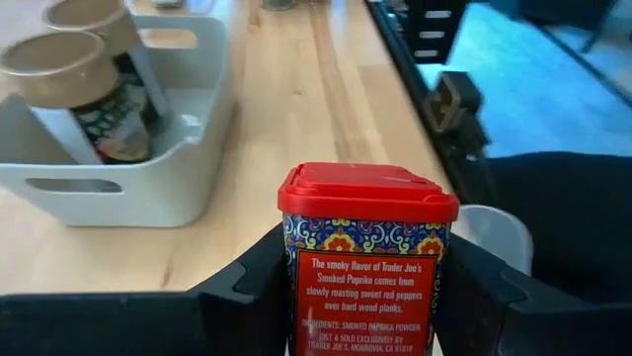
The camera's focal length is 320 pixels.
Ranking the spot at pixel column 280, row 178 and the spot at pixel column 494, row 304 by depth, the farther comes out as the spot at pixel column 280, row 178.
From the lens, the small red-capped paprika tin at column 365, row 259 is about 7.3cm away.
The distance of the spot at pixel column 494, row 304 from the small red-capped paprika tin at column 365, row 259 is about 2.6cm.
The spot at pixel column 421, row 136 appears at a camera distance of 32.9cm.
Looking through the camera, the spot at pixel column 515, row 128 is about 136.8cm away.
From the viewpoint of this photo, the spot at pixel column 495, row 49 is 177.1cm away.
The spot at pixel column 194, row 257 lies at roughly 23.8cm from the camera.
